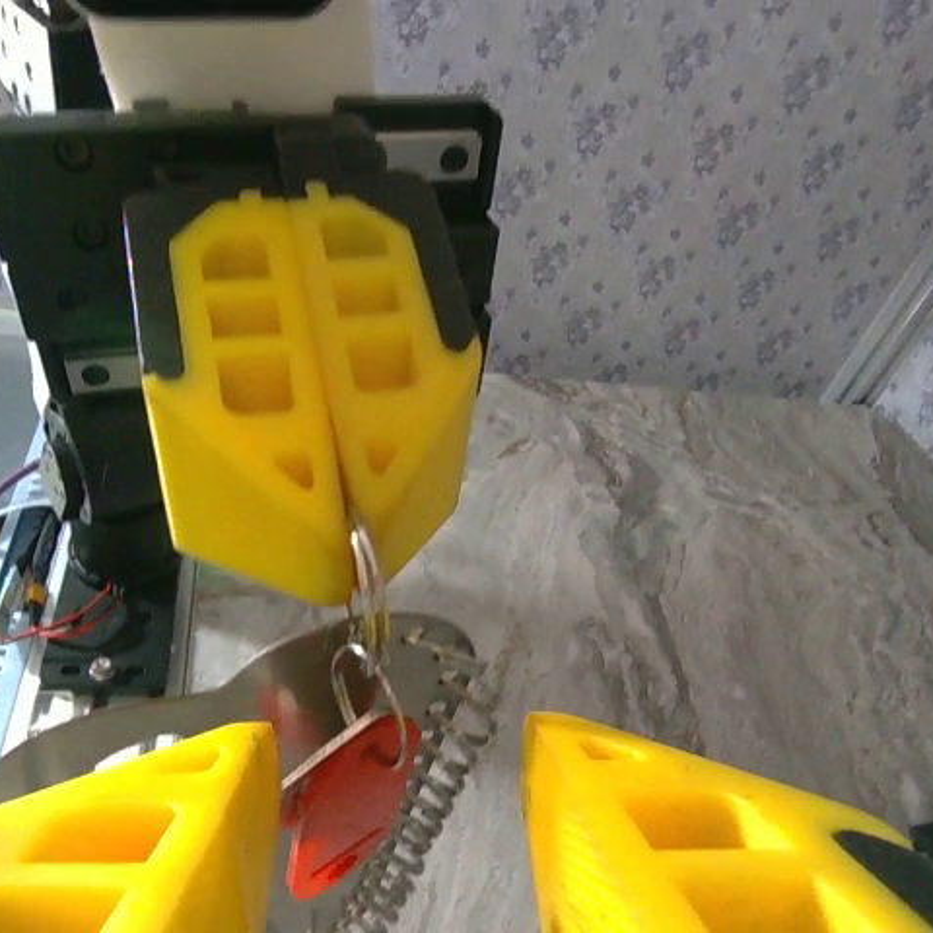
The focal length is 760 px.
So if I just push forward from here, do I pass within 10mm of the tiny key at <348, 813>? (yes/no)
No
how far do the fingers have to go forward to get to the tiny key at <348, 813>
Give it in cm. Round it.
Approx. 1cm
